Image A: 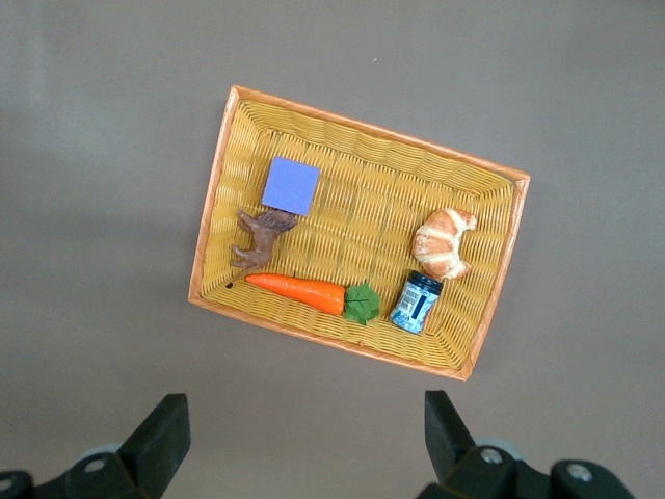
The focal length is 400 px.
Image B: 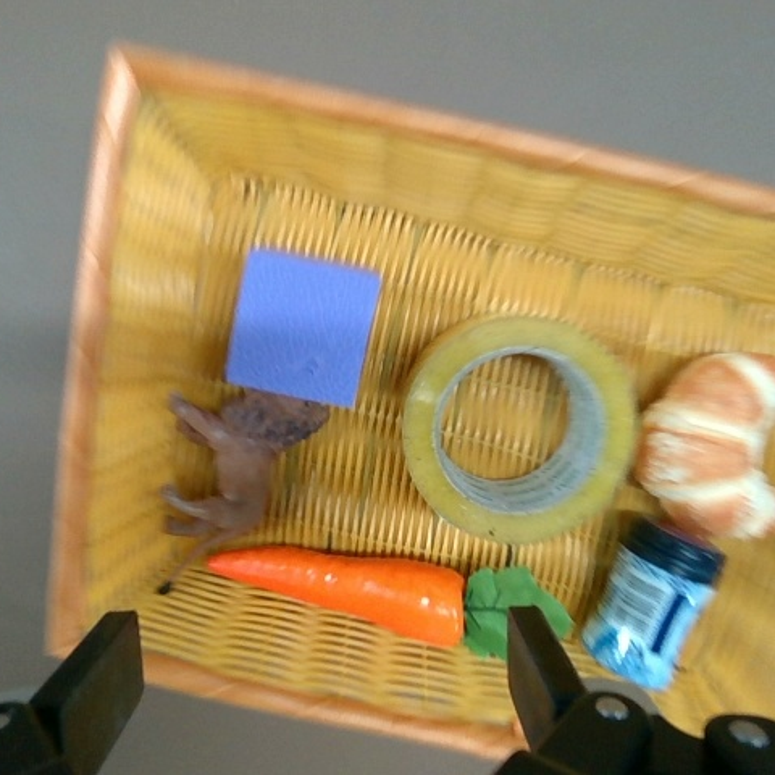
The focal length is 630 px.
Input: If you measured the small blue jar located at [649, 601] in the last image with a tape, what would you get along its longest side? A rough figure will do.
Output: Roughly 0.08 m.
